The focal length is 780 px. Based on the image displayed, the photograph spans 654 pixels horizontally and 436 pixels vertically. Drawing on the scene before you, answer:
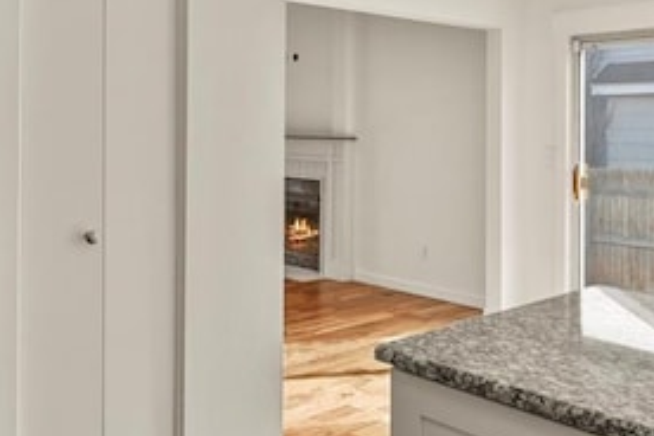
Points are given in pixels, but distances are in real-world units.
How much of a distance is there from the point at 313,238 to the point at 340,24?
77.1 inches

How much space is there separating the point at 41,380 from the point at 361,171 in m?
4.79

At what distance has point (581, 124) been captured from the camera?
5.42m

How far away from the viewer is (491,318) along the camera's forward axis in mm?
1828

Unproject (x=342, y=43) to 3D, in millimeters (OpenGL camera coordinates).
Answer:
(126, 1574, -6878)

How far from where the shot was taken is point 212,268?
9.22ft

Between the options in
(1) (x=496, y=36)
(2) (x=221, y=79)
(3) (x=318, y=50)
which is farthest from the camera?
(3) (x=318, y=50)

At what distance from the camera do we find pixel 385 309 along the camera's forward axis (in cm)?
608

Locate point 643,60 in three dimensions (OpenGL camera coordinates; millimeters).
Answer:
(2009, 1033, -5142)

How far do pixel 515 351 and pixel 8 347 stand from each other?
149 cm

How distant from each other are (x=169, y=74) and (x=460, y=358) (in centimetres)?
159

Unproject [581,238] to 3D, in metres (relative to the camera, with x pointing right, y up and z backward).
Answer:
(1.68, -0.11, -5.48)

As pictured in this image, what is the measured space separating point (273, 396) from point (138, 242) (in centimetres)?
87

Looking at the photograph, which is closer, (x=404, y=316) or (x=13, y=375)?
(x=13, y=375)

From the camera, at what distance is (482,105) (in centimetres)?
606

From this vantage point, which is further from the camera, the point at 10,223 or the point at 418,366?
the point at 10,223

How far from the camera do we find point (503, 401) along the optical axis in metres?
1.36

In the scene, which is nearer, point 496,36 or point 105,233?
point 105,233

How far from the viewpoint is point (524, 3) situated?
18.1ft

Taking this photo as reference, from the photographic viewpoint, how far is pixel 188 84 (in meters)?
2.65

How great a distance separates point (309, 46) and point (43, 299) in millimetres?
5107

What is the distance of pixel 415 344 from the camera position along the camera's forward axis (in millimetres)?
1573

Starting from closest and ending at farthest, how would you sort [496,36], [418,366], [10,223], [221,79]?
[418,366] → [10,223] → [221,79] → [496,36]
